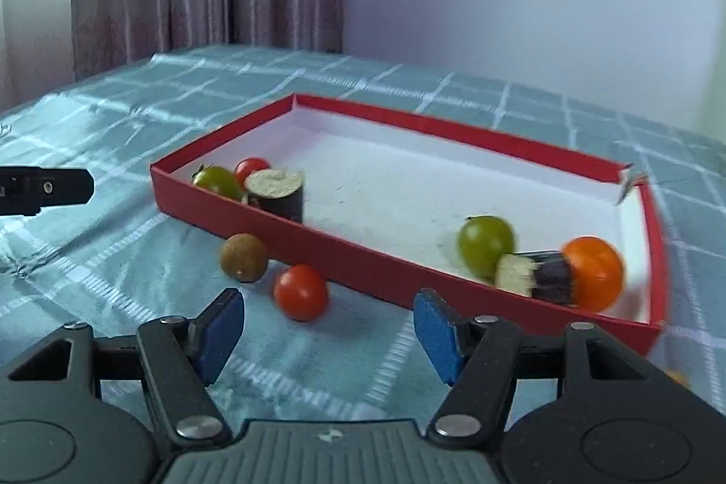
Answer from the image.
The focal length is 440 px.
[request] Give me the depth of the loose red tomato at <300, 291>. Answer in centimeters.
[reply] 20.3 centimeters.
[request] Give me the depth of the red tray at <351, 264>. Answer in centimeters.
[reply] 21.8 centimeters.
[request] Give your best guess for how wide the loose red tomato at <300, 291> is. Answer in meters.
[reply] 0.026 meters.
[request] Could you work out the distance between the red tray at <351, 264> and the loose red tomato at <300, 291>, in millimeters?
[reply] 30 millimeters.
